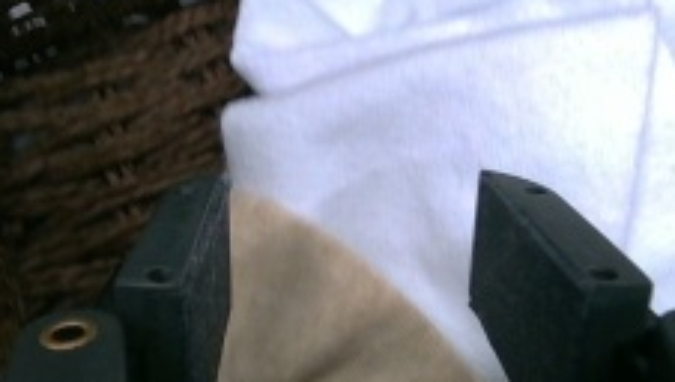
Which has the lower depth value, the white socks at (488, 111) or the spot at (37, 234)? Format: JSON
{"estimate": "white socks at (488, 111)"}
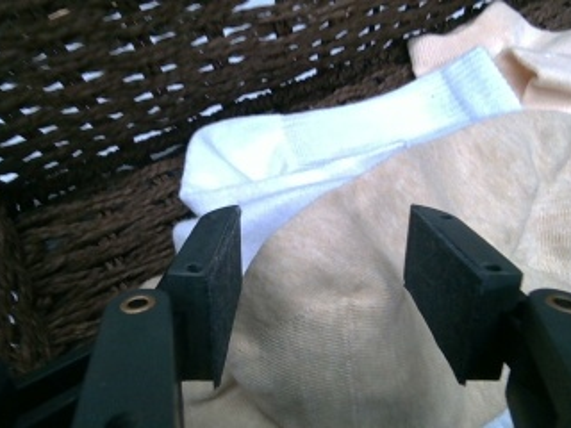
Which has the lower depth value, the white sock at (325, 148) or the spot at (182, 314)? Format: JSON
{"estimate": "spot at (182, 314)"}
